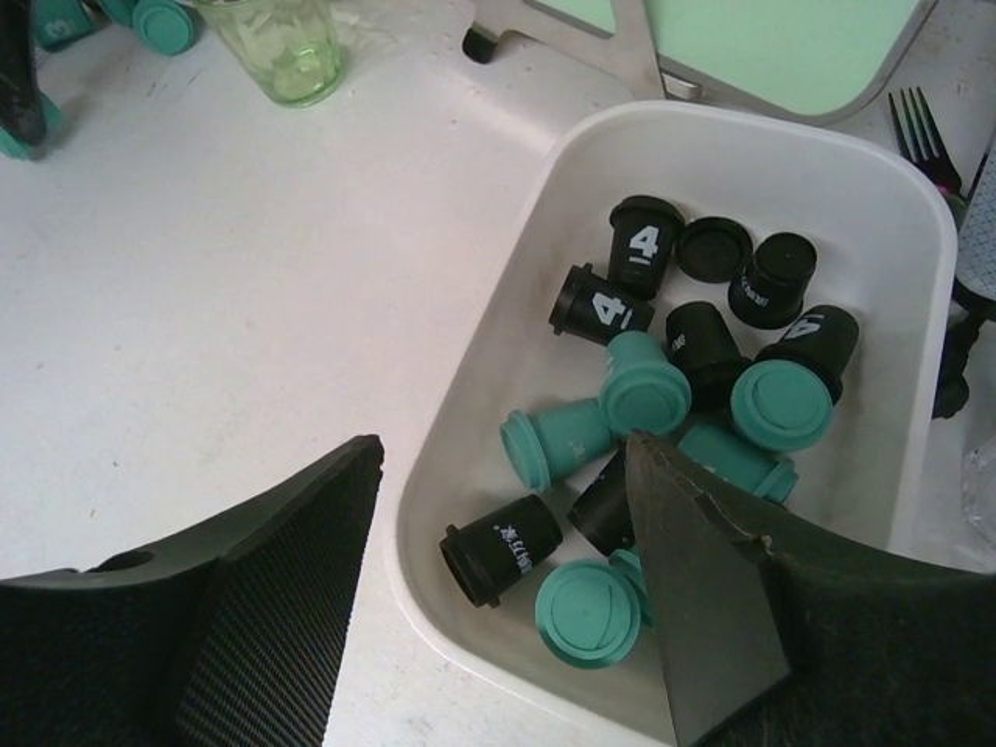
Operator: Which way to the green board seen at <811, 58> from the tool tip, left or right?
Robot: right
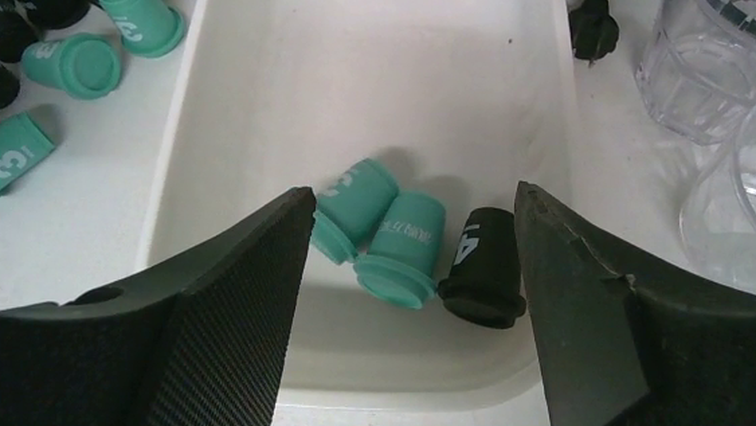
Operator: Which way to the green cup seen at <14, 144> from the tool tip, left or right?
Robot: left
